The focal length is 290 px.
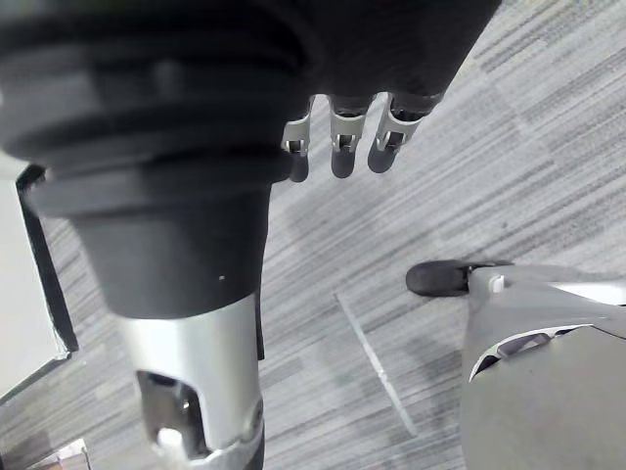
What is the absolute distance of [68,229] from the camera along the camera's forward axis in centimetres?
104.4

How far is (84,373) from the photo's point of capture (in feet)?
3.075

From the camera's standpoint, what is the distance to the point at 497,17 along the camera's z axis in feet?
1.818

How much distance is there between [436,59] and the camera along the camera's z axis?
0.236ft

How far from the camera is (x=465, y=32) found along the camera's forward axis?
0.212 feet

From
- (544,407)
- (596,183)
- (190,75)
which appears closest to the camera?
(190,75)

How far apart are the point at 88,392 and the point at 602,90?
1.445 m

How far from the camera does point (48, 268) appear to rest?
1.010m

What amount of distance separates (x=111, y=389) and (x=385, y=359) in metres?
0.811

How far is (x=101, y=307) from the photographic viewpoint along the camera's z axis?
93.2 centimetres

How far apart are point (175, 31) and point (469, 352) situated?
0.207m

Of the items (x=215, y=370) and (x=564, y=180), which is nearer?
(x=215, y=370)

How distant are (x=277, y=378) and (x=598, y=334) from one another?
0.613m

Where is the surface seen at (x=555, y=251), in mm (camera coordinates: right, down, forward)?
(421, 7, 497)

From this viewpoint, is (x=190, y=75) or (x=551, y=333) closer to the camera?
(x=190, y=75)

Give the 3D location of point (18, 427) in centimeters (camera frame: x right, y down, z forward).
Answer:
(-107.0, 67.3, 107.5)

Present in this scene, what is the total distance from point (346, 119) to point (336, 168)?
0.056 meters

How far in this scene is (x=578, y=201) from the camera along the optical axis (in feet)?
1.611

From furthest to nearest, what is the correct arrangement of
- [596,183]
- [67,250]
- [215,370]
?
1. [67,250]
2. [596,183]
3. [215,370]

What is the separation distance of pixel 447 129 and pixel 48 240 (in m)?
1.331

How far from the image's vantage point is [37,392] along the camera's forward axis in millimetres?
1037

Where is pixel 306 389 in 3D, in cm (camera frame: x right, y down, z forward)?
(0.4, 31.0, 64.5)

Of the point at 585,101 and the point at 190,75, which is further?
the point at 585,101
